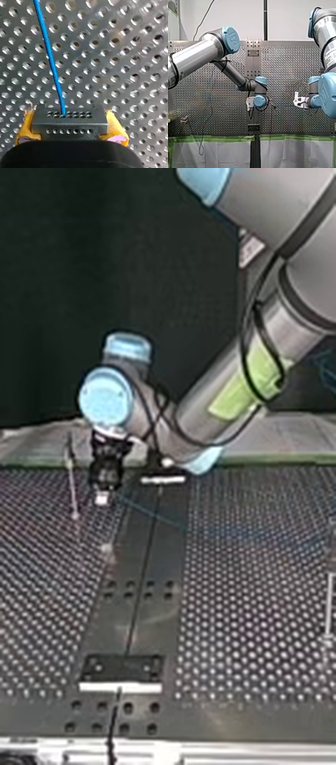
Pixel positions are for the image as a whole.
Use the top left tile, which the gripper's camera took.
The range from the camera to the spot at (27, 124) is 12 cm.
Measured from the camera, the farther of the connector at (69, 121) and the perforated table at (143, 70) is the perforated table.
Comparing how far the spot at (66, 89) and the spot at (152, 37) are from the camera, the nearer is the spot at (152, 37).
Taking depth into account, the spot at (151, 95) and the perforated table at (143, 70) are 3 cm apart.
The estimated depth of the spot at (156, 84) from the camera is 23 cm.
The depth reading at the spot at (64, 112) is 12 cm.
